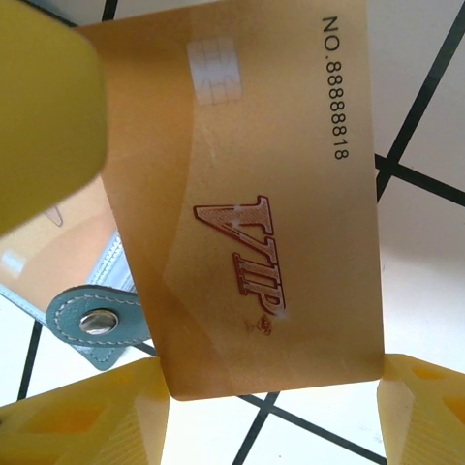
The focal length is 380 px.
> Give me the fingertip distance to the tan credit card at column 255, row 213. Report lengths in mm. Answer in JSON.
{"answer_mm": 43}
